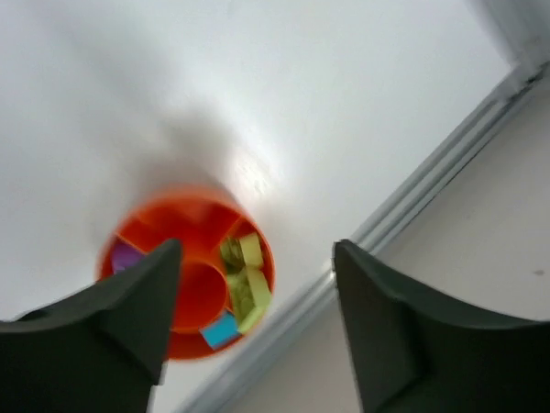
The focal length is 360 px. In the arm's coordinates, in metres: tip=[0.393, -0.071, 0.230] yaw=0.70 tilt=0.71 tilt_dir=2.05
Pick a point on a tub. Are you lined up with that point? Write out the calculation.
Tub: at (189, 201)
Where the gripper would land if it went straight down: (216, 180)
Gap right in the image: about -0.028 m
Gap up in the image: about -0.018 m
Image right, in the arm's axes = (cos(yaw), sin(yaw)) = (cos(0.70), sin(0.70)) = (0.765, 0.644)
Image up, in the arm's axes = (-sin(yaw), cos(yaw)) = (-0.644, 0.765)
Move = gap right * image right + gap up * image up = -0.028 * (0.765, 0.644) + (-0.018) * (-0.644, 0.765) = (-0.010, -0.032) m
Target = tip + move = (0.393, -0.071) + (-0.010, -0.032) = (0.383, -0.103) m
Distance to move = sqrt((-0.010)^2 + (-0.032)^2) = 0.034 m
Lined up (within 0.02 m)? 0.034 >= 0.02, so no
